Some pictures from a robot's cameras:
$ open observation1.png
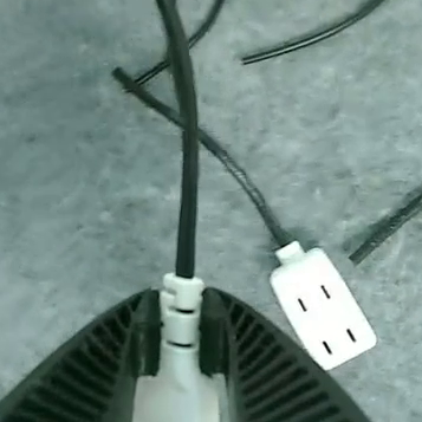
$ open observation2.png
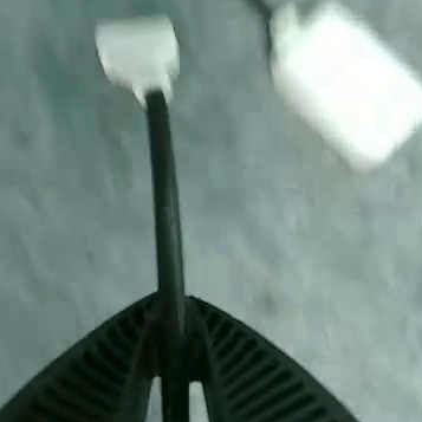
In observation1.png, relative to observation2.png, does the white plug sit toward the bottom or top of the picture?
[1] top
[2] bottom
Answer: 2
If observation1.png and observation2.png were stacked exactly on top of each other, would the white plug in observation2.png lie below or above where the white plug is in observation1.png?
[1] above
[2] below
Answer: 1
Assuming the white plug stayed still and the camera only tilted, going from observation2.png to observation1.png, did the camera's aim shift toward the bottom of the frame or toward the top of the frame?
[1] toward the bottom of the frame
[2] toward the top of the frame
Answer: 2
